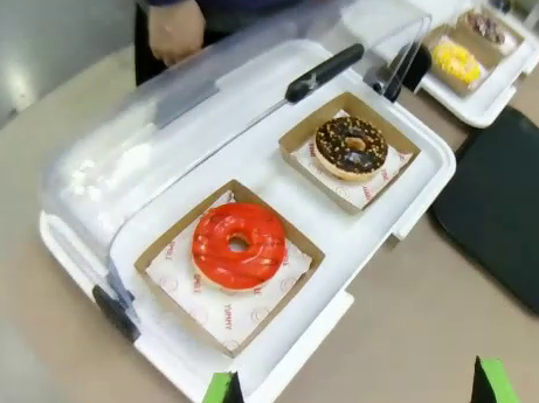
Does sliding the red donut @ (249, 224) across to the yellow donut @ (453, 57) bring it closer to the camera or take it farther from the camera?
farther

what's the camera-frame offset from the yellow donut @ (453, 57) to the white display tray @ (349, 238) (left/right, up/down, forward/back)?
left 7.4 inches / down 12.4 inches / back 7.0 inches

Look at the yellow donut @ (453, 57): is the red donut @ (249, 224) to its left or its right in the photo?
left

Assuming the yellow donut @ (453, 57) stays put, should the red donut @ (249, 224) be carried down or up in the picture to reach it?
up

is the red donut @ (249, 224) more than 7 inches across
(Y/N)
N

